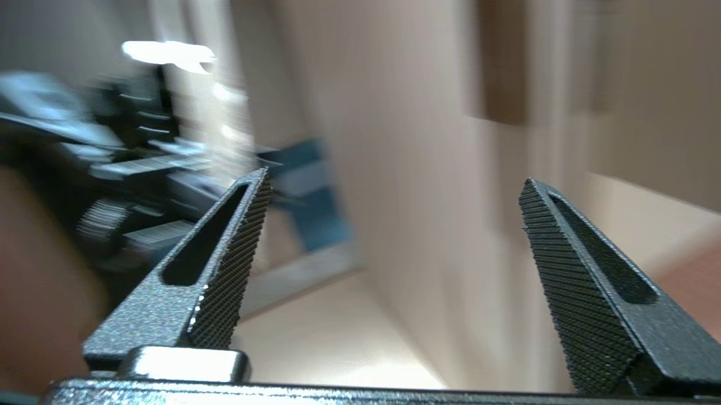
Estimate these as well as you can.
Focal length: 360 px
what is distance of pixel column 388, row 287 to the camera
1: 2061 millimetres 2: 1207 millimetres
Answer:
2
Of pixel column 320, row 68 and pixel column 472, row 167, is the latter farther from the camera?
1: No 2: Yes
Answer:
1
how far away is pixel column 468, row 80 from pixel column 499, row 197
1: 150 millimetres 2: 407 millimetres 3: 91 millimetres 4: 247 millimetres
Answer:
1
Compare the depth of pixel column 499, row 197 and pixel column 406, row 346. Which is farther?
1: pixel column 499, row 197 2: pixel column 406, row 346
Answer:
2
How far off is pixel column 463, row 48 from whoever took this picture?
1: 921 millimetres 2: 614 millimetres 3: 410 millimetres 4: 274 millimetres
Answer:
3
